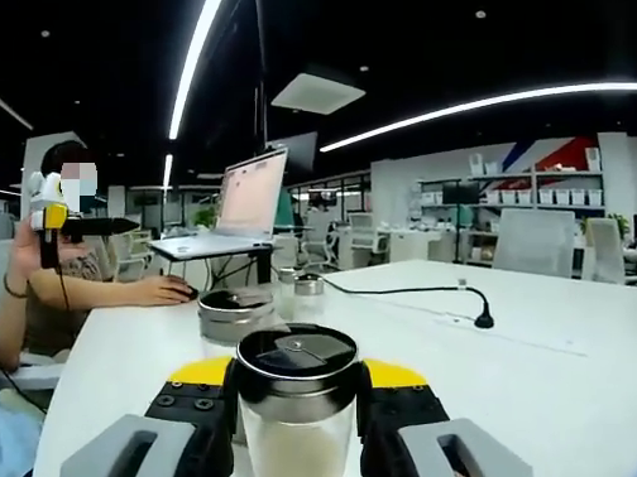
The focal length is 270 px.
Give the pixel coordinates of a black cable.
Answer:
[484,318]

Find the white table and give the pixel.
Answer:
(555, 381)

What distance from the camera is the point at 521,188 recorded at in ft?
12.260

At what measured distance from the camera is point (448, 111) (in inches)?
125.78

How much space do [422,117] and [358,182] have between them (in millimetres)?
2518

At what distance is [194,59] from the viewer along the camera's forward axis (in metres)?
1.914

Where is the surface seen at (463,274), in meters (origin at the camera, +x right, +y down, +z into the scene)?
(0.494, 0.120, 0.809)

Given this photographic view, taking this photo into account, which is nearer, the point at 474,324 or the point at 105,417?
the point at 105,417

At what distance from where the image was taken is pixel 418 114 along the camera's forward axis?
3.501 metres

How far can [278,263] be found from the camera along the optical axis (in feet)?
7.293

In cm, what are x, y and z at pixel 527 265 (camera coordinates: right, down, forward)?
(103.9, 12.9, 101.7)

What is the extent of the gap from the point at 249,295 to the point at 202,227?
2.978 meters

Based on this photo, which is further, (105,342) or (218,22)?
(218,22)

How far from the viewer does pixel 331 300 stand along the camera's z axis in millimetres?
583

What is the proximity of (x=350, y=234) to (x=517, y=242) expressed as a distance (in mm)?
3132

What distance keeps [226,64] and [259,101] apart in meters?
0.175

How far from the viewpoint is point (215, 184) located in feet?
17.073

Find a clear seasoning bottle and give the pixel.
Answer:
[296,438]

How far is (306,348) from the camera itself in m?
0.107

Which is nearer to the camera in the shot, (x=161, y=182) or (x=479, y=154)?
(x=479, y=154)
